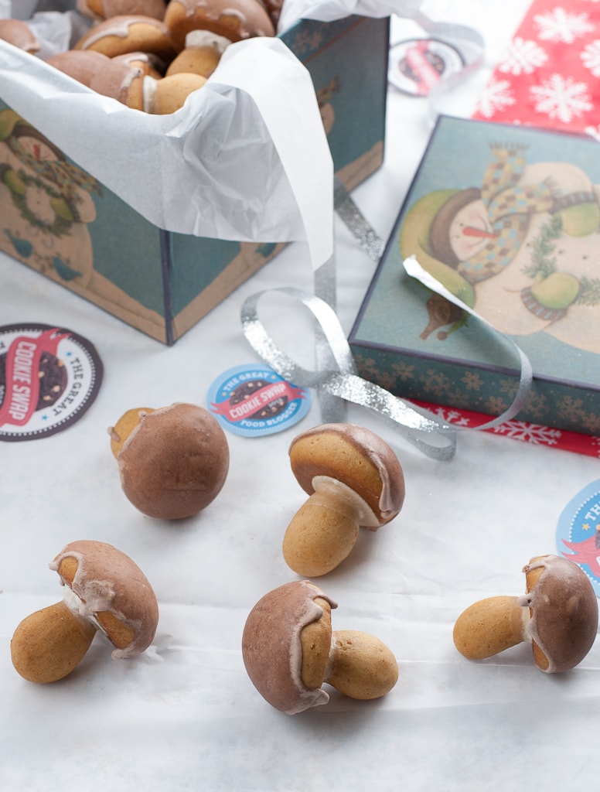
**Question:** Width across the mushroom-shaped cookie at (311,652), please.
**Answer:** 43 millimeters.

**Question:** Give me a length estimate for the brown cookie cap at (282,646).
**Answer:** 44 millimeters.

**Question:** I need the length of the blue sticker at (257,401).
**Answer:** 45 millimeters.

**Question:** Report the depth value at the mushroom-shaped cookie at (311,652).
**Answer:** 478 millimeters.

